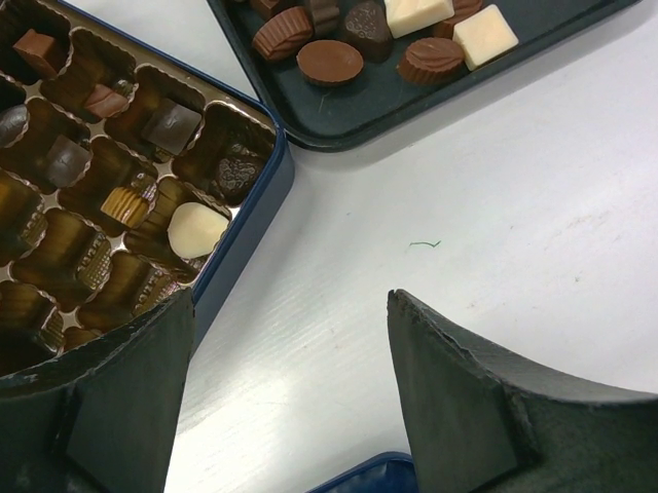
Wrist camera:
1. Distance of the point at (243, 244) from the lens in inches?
8.9 inches
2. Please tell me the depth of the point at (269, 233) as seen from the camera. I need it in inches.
10.2 inches
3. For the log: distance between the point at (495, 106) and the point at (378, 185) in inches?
3.3 inches
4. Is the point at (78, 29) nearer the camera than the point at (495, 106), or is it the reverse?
the point at (78, 29)
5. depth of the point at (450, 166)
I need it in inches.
10.4 inches
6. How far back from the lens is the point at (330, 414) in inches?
9.7 inches
